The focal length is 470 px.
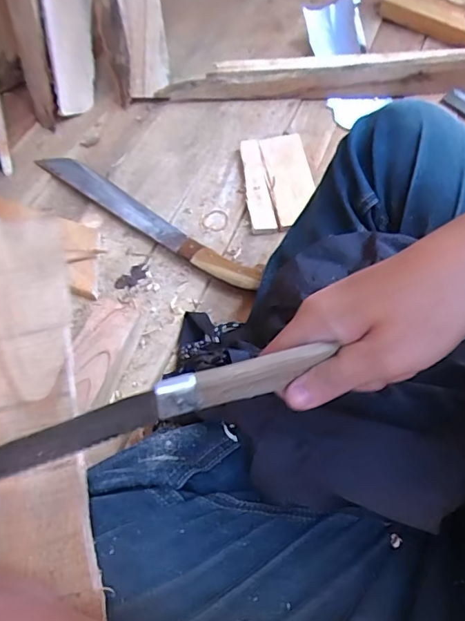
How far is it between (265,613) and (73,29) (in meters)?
0.865

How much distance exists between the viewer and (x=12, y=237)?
355 millimetres

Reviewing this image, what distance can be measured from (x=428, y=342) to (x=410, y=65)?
70.6 centimetres

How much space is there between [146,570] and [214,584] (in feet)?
0.114

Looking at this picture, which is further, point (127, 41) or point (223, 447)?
point (127, 41)

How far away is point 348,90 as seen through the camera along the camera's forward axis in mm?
793

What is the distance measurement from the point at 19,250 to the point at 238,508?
0.236 metres

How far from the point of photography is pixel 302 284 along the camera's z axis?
14.71 inches

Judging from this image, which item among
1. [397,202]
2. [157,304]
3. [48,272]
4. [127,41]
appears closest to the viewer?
[48,272]

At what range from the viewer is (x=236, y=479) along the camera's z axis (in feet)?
0.939

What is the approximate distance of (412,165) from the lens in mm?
404

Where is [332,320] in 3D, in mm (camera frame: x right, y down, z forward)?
(50, 5, 234)

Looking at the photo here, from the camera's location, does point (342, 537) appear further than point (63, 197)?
No

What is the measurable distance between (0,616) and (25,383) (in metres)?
0.131

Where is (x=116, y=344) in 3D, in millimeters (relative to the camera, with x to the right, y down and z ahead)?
(-130, 38, 534)

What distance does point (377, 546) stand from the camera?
0.875ft

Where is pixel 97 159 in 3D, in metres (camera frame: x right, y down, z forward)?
(-0.211, -0.237, 0.756)

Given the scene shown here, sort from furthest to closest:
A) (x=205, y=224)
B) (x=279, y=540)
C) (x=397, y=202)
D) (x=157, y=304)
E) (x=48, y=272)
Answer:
1. (x=205, y=224)
2. (x=157, y=304)
3. (x=397, y=202)
4. (x=48, y=272)
5. (x=279, y=540)

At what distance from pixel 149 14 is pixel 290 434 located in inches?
30.16

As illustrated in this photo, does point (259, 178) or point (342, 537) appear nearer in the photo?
point (342, 537)

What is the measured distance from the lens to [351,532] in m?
0.272

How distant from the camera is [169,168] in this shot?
0.736 m

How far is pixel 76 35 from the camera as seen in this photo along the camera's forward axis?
79.3 centimetres
